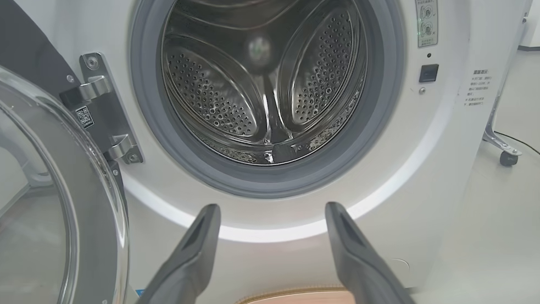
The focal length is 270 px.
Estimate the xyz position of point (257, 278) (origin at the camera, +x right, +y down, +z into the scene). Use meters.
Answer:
(-0.022, 0.233, 0.487)

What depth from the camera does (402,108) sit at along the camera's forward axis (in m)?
0.358

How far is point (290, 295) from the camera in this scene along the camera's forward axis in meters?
0.445

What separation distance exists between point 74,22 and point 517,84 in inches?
85.39

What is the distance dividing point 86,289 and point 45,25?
25.4 cm

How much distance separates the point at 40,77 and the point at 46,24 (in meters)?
0.072

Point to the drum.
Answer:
(262,81)

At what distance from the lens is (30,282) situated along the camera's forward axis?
19.3 centimetres

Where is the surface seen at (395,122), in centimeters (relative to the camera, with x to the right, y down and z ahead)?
(17.0, -4.0, 36.8)

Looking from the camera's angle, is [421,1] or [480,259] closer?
[421,1]

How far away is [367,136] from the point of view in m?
0.371

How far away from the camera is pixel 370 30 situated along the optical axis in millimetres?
324

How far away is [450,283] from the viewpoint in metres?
0.574

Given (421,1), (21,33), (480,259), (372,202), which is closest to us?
(21,33)

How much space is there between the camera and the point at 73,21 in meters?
0.270

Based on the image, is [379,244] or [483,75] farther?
[379,244]

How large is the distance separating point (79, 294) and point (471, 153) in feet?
1.647

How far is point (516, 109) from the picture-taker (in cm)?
130.5
